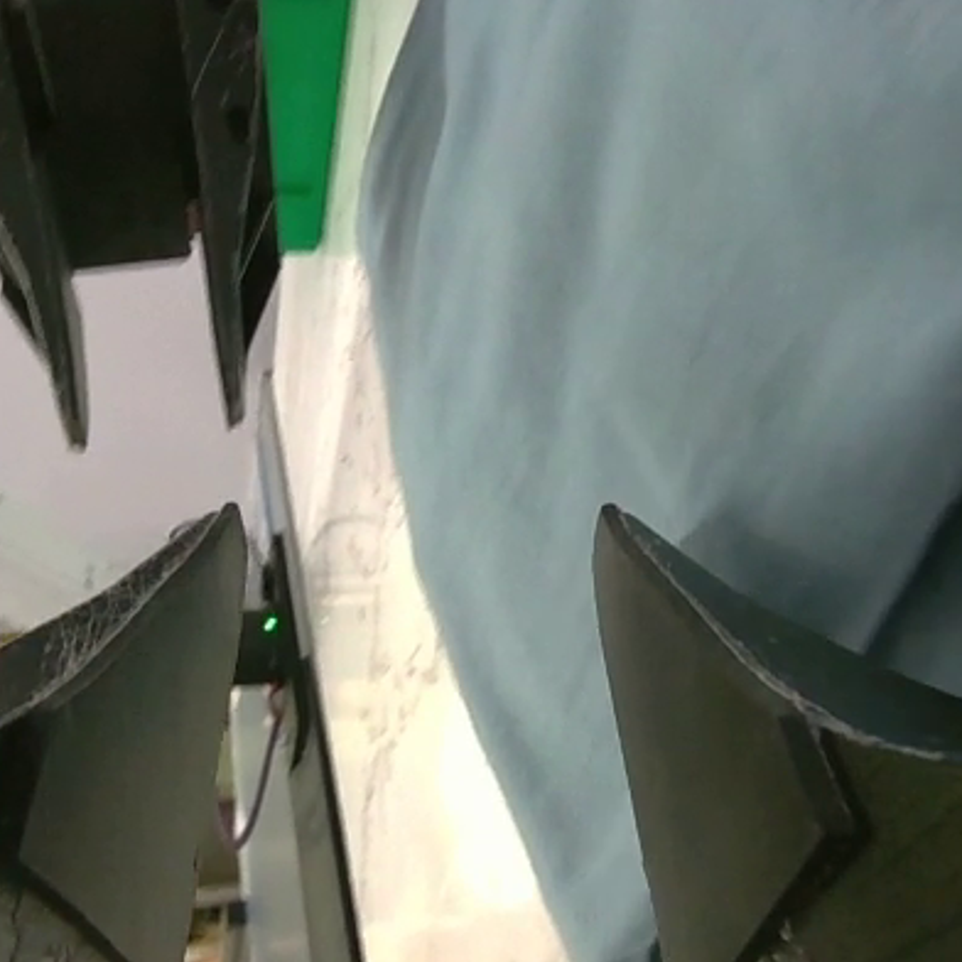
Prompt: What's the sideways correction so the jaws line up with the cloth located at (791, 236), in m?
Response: right: 0.048 m

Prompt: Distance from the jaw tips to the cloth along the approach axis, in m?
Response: 0.014 m

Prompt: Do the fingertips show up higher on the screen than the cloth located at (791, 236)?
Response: no

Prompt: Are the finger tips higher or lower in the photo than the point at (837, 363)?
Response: lower

